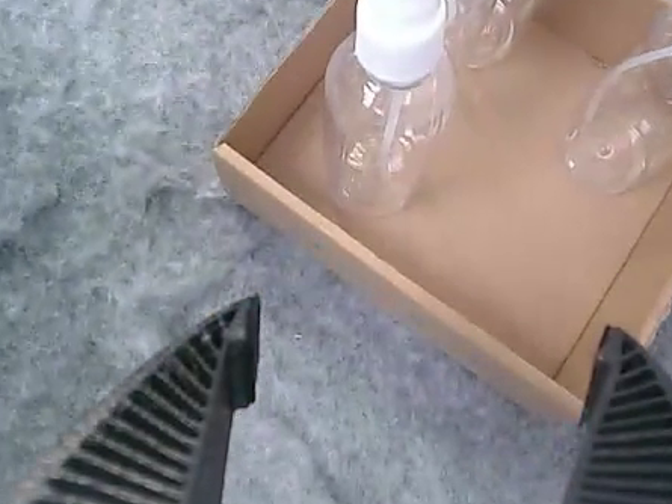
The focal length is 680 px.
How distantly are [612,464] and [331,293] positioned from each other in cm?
19.0

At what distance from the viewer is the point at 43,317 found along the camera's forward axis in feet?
0.880

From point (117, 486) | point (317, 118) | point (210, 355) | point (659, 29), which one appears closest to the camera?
point (117, 486)

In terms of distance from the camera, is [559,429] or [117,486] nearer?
[117,486]

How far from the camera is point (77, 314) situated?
26.9 cm

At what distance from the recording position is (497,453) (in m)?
0.266

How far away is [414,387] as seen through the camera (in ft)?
0.889

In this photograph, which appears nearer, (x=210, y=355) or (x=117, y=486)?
(x=117, y=486)

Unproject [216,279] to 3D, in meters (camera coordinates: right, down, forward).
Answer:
(-0.048, 0.011, 0.275)

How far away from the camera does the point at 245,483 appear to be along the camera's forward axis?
10.18 inches

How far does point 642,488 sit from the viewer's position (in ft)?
0.287

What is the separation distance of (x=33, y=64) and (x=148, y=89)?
0.051m

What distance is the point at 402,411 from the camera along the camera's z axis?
0.269 metres

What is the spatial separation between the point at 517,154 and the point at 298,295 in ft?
0.369

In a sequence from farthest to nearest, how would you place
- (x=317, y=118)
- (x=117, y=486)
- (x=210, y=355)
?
(x=317, y=118) → (x=210, y=355) → (x=117, y=486)

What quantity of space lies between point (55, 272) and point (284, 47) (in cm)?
13.7

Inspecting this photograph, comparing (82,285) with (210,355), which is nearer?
(210,355)

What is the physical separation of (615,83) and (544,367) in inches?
4.43

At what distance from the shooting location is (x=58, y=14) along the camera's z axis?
0.992 ft

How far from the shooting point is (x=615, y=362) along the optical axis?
11.3 centimetres

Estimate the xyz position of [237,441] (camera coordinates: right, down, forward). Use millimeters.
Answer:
(-37, 71, 262)

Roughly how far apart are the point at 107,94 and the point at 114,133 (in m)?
0.019

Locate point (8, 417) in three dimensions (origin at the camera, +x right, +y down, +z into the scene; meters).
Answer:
(-0.122, 0.061, 0.259)
